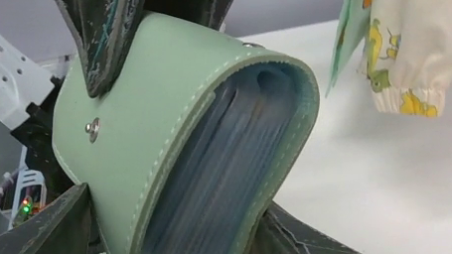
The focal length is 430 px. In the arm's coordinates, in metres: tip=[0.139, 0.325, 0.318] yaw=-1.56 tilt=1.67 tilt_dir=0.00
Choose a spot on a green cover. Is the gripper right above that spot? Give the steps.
Green cover: at (186, 58)
Spot straight below the gripper: (163, 192)
Offset right in the image ≈ 0.013 m
Offset up in the image ≈ -0.001 m
Image right, in the arm's axes = (cos(yaw), sin(yaw)) = (cos(-1.56), sin(-1.56)) = (0.011, -1.000)
Image up, in the arm's axes = (-sin(yaw), cos(yaw)) = (1.000, 0.011)
Move = offset right × image right + offset up × image up = 0.013 × (0.011, -1.000) + (-0.001) × (1.000, 0.011) = (-0.001, -0.013) m
Goal = tip + move = (0.139, 0.325) + (-0.001, -0.013) = (0.138, 0.312) m
Distance to move = √((-0.001)² + (-0.013)²) = 0.013 m
Lined up (within 0.02 m)? 0.013 < 0.02, so yes
